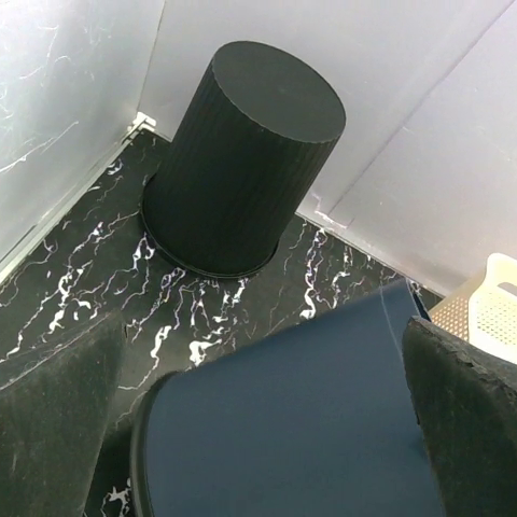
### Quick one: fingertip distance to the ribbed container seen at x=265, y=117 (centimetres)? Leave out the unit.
42.0

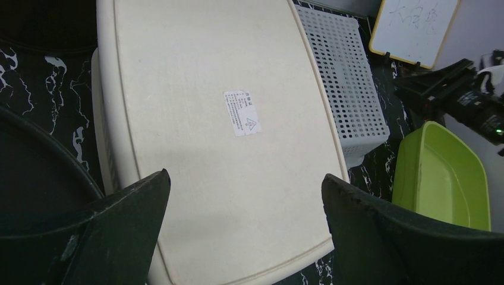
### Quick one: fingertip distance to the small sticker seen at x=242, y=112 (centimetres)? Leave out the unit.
12.1

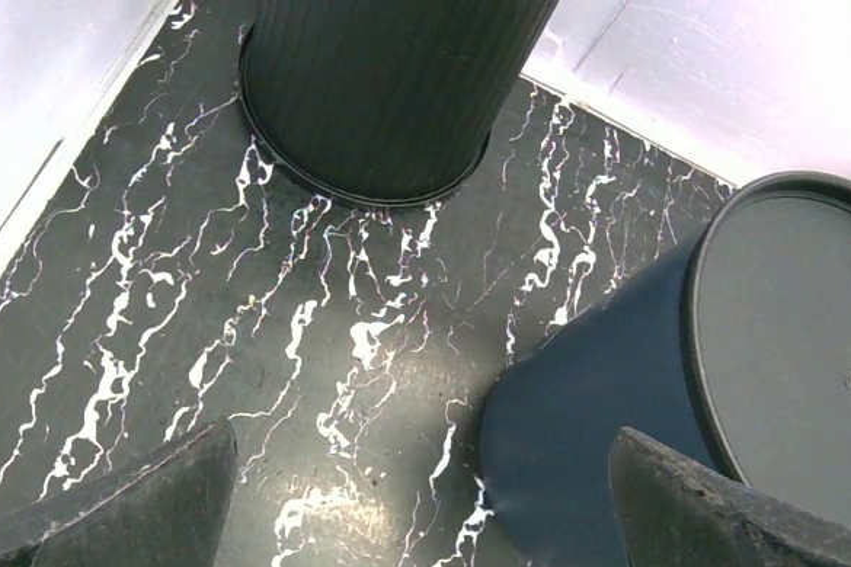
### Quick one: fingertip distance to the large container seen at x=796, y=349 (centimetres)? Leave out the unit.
23.2

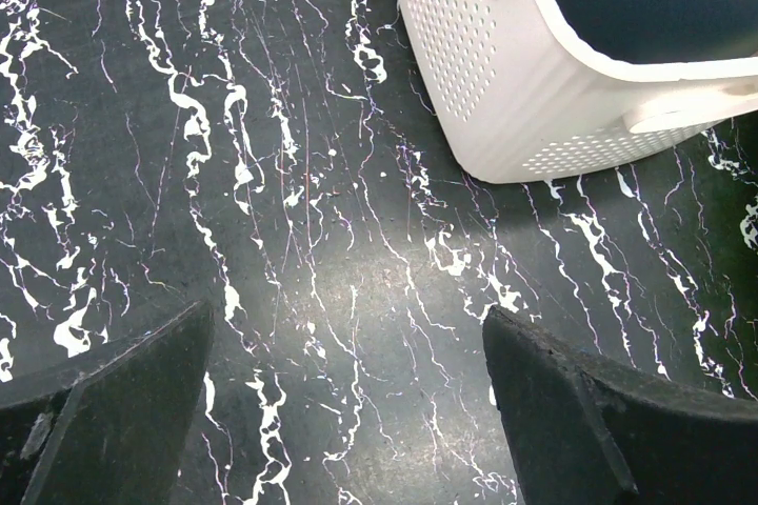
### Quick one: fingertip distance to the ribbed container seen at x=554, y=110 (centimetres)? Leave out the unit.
19.8

